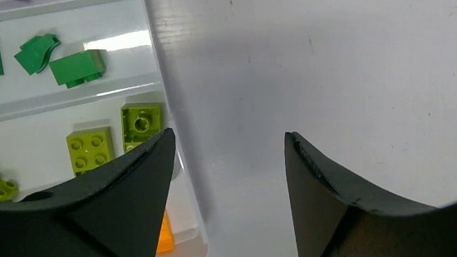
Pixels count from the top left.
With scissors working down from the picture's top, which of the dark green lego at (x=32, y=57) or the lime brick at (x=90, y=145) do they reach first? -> The dark green lego.
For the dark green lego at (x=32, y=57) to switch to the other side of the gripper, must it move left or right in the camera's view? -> Right.
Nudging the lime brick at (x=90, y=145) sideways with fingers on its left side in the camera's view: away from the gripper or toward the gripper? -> Toward the gripper.
